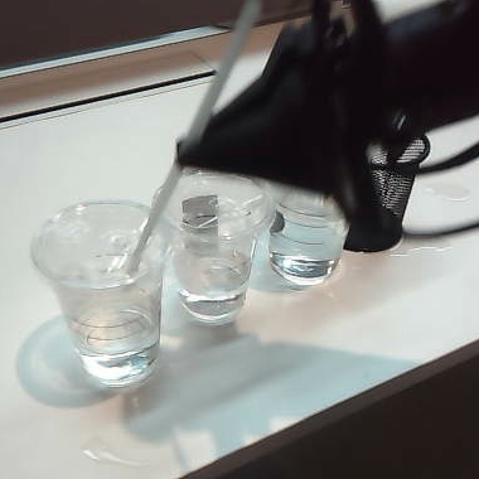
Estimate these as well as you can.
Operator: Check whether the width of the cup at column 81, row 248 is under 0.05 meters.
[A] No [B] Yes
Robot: A
